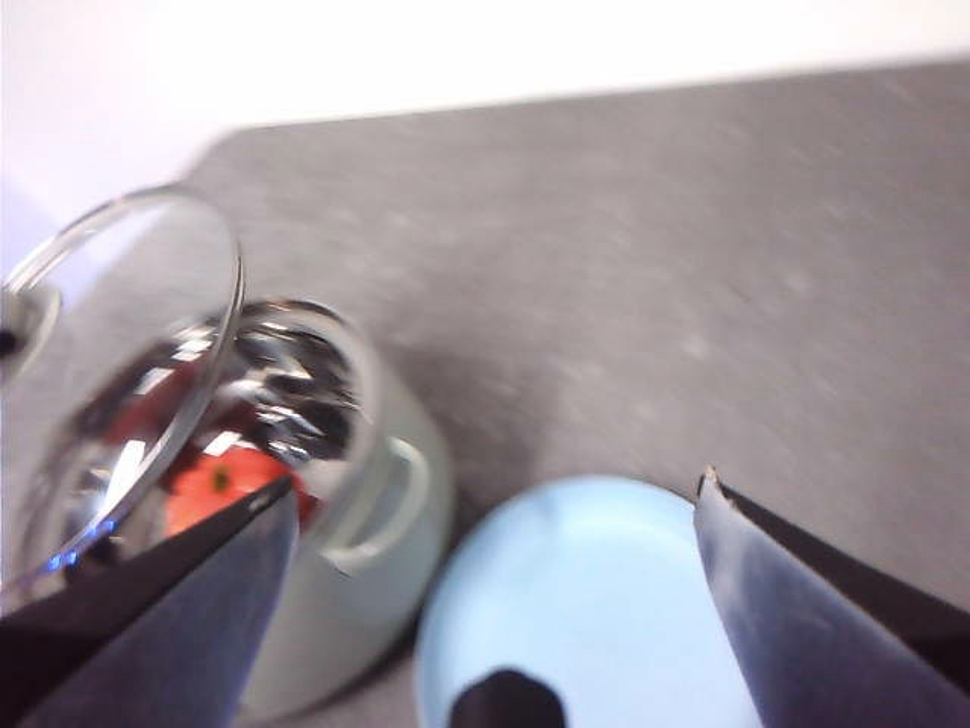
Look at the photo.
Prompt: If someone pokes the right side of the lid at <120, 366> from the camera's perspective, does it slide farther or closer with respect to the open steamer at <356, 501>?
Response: farther

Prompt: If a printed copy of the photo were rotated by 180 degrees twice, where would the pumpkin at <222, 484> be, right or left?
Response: left

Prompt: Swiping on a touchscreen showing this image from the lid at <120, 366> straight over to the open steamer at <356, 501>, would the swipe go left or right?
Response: right

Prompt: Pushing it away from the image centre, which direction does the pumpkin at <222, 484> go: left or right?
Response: left

